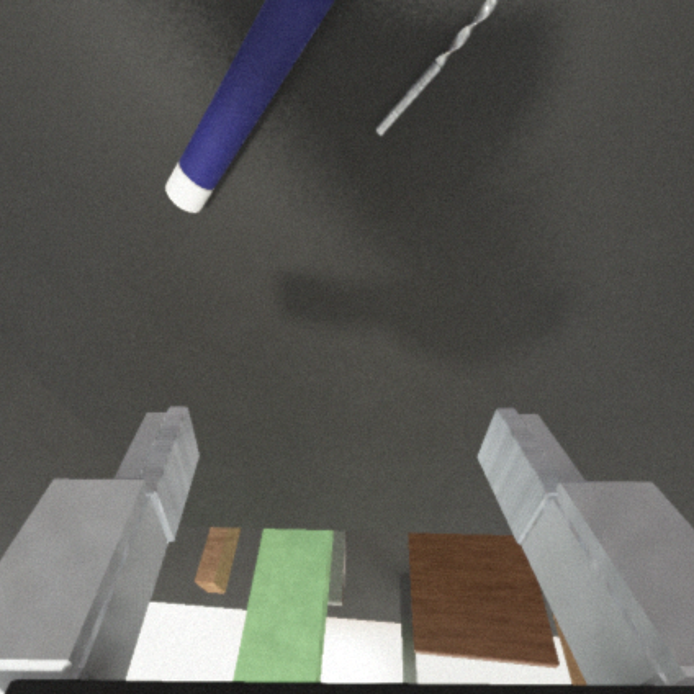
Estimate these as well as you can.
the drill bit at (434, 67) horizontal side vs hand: right
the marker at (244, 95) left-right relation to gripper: left
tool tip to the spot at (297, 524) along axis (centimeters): 18.8
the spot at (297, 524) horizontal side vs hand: left
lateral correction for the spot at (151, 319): left
